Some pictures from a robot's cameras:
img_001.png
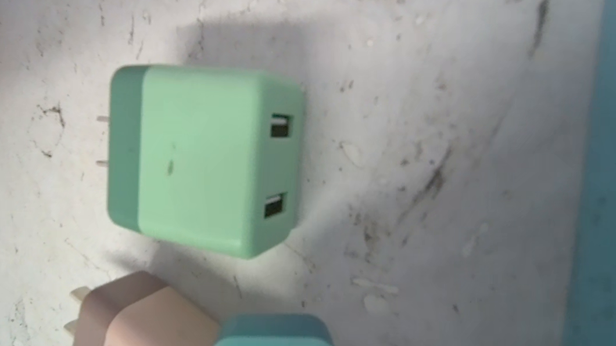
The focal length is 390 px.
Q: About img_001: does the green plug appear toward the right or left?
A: Left.
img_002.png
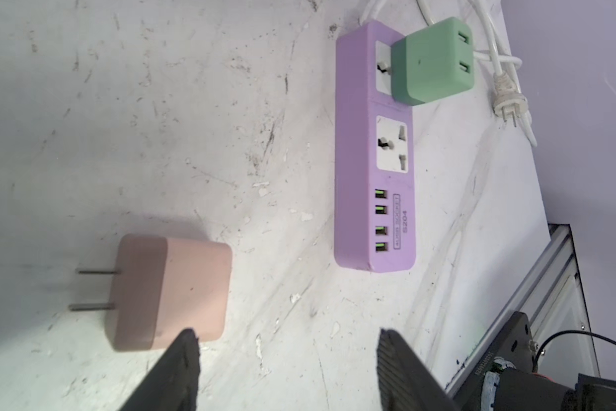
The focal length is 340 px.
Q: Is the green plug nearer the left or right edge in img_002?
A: Right.
